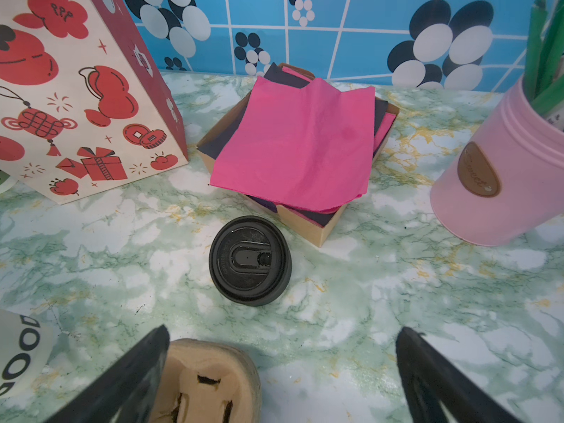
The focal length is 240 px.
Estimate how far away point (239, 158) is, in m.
0.30
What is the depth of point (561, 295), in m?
0.26
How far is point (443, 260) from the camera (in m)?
0.28
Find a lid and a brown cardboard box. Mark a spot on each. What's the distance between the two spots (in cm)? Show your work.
Lid: at (251, 260), depth ≈ 24.6 cm
Brown cardboard box: at (312, 231), depth ≈ 27.3 cm
Offset in the image plane ≈ 7.2 cm
Depth offset = 27.3 - 24.6 = 2.7 cm
Total distance = √(offset in the image plane² + depth offset²) = √(7.2² + 2.7²) = 7.7 cm
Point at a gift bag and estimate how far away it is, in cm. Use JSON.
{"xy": [46, 91], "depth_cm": 24.7}
